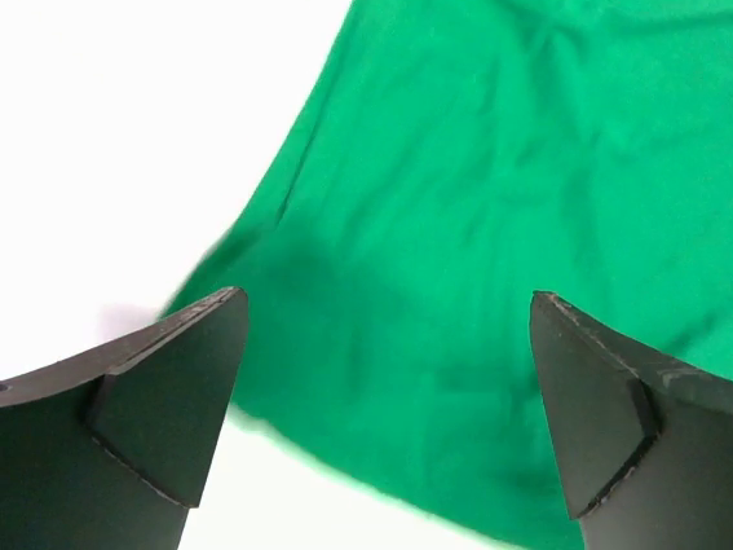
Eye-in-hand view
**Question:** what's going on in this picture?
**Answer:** a gripper's two dark fingers are held over a slightly wrinkled piece of green fabric lying on a white surface.

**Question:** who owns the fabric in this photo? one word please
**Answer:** unknown

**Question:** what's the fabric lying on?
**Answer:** a white surface

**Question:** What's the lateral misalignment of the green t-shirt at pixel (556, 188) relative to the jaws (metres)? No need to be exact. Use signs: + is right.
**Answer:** 0.10

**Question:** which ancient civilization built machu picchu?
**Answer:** machu picchu was built by the inca in the 15th century.

